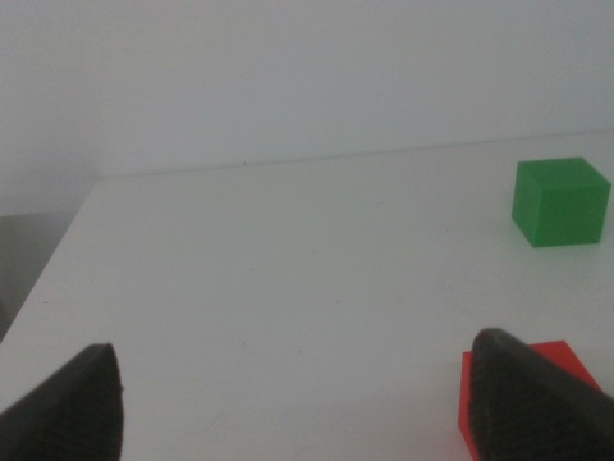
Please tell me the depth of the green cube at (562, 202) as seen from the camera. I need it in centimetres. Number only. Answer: 44.2
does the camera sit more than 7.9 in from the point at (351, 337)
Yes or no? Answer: Yes
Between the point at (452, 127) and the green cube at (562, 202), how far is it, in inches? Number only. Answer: 8.9
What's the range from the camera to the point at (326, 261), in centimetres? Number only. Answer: 46.5
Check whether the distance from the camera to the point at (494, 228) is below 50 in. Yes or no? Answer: Yes
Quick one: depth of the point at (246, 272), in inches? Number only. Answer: 18.1
